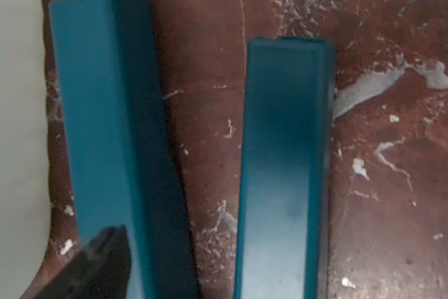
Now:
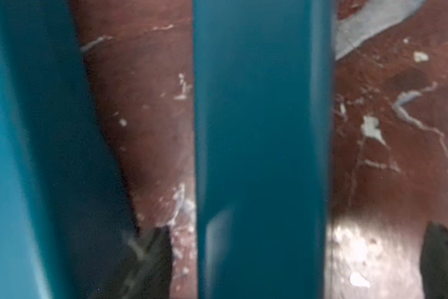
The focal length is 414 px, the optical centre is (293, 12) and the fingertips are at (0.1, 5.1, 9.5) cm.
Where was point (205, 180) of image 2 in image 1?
[245, 202]
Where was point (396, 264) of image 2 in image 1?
[374, 270]
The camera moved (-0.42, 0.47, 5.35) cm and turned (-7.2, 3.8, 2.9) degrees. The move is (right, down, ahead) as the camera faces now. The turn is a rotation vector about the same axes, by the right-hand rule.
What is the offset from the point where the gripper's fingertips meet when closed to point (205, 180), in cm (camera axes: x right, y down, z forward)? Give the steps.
Same point in image 1: (245, 202)
Lens distortion: small, but non-square pixels can throw off triangulation
Estimated depth ≈ 8.2 cm
Right of the camera ≈ -1.8 cm
Down from the camera ≈ 3.1 cm
Offset = (right, down, depth) − fingertips = (-1.8, 3.1, 8.2) − (0.1, 5.1, 9.5) = (-1.9, -2.0, -1.3) cm
Between the fingers? no
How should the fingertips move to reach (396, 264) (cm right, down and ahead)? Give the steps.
Same point in image 1: (374, 270)
Lens distortion: small, but non-square pixels can throw off triangulation
Estimated depth ≈ 11.2 cm
Right of the camera ≈ 2.8 cm
Down from the camera ≈ 6.4 cm
Offset = (right, down, depth) − fingertips = (2.8, 6.4, 11.2) − (0.1, 5.1, 9.5) = (2.7, 1.3, 1.7) cm
Between the fingers? no
